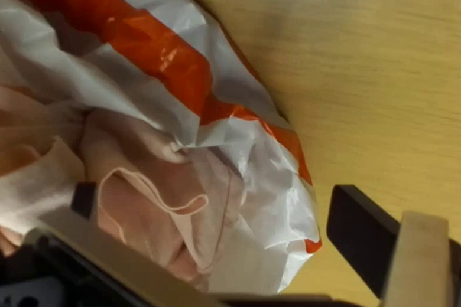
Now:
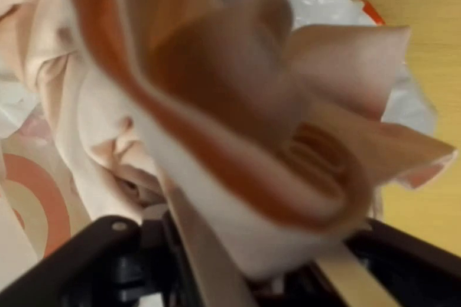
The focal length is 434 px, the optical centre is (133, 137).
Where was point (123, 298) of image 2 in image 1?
on the gripper
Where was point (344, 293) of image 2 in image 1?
on the gripper
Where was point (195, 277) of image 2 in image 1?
on the gripper
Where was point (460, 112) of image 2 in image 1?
hidden
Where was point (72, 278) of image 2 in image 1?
on the gripper
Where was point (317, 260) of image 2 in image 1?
on the gripper
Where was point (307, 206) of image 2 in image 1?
moved
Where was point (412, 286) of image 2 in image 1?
on the gripper
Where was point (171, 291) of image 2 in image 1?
on the gripper
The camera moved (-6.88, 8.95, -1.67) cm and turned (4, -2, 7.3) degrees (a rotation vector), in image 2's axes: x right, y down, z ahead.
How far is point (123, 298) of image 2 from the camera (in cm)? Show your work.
In image 1: it moves with the camera, so can't triangulate
Estimated depth: about 11.8 cm
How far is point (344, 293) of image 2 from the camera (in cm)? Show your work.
In image 1: it moves with the camera, so can't triangulate
Estimated depth: about 8.8 cm
